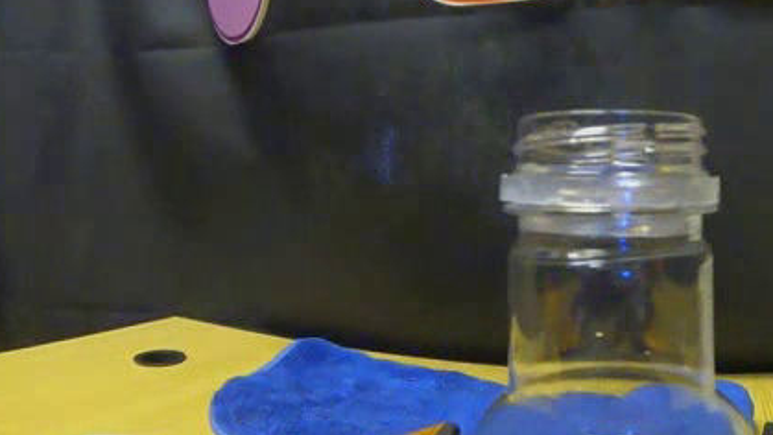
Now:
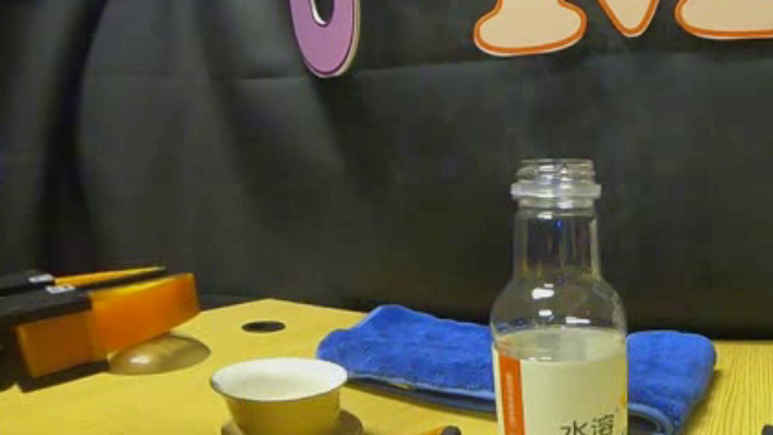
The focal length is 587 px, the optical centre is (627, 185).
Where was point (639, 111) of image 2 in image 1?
[637, 81]
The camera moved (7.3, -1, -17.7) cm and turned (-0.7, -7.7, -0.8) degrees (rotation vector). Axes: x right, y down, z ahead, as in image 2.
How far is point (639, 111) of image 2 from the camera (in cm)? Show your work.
Same point in image 1: (637, 81)
Lens distortion: too large to triangulate
Estimated depth ~ 64.3 cm
